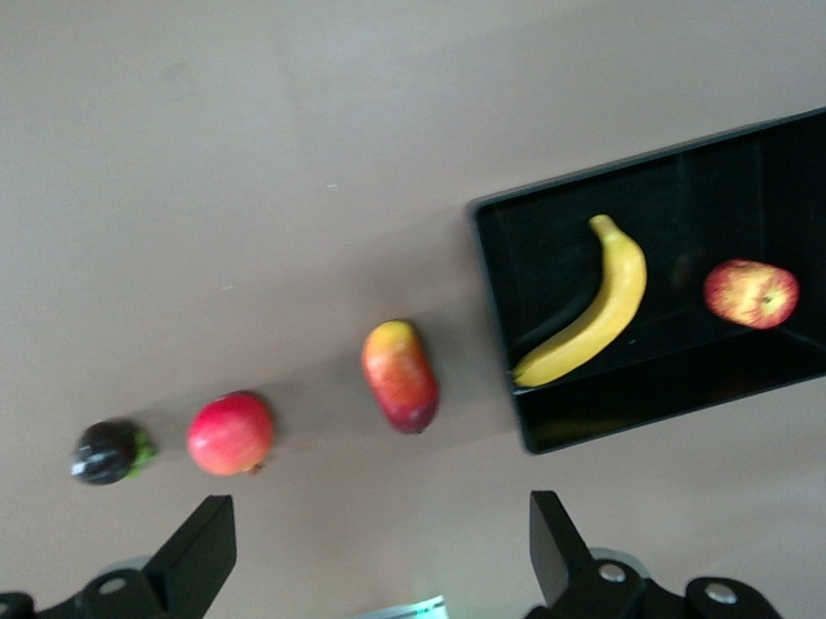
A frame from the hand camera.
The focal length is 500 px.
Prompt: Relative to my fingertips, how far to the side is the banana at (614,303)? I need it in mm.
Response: 205 millimetres right.

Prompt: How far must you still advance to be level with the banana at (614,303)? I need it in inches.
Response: About 13.2 inches.

